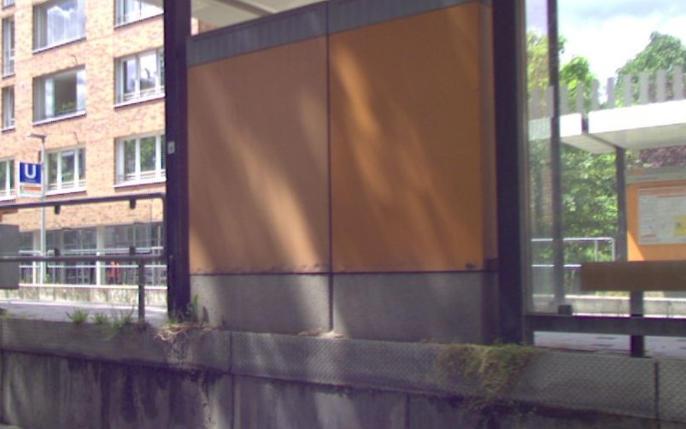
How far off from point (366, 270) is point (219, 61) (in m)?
1.69

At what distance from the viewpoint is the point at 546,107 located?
4.38 metres

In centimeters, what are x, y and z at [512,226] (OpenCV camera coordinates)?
(86, 7, 466)

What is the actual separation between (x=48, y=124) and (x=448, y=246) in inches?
1146

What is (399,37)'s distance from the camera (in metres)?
4.76

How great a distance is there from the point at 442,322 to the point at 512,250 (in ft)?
1.68

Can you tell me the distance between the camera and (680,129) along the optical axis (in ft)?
13.3

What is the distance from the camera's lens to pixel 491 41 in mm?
4500

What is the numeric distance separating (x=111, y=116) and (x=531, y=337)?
2632 cm

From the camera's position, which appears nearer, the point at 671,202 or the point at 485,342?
the point at 671,202

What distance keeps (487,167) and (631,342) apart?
111 cm

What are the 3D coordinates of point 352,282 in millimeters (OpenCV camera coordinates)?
(45, 370, 4841)

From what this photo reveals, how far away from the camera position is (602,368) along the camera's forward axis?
405 cm

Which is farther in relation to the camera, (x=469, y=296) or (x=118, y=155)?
(x=118, y=155)

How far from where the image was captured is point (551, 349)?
4.16 meters

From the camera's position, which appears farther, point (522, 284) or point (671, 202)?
point (522, 284)

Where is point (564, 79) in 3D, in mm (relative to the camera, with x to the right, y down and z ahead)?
(1037, -625, 4355)

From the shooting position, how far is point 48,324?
612cm

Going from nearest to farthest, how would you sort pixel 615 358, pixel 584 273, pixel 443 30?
pixel 615 358
pixel 584 273
pixel 443 30

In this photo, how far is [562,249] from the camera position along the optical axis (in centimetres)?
430

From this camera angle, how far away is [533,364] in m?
4.18

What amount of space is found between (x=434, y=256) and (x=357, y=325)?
1.89 ft

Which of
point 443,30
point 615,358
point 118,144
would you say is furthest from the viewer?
point 118,144
